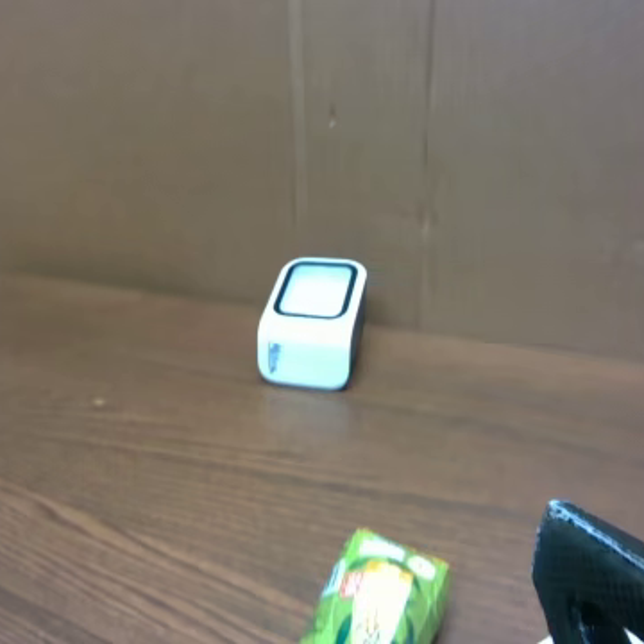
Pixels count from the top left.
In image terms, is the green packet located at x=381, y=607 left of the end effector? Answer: No
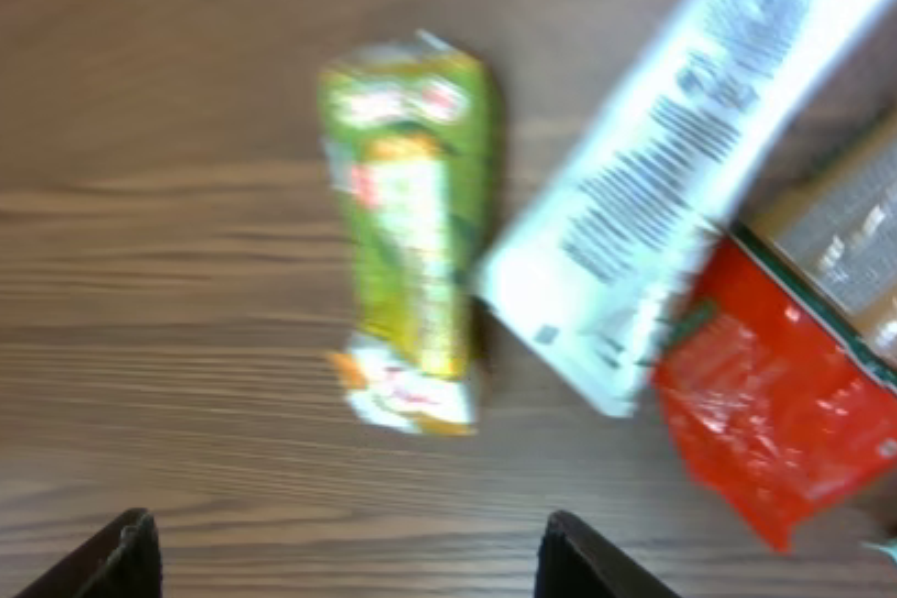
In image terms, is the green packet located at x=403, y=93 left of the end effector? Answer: No
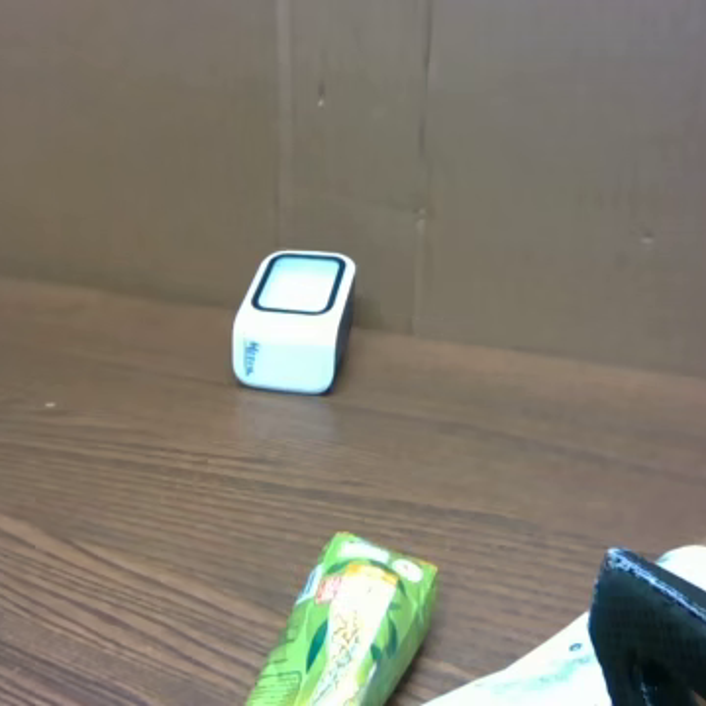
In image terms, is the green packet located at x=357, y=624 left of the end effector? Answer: No
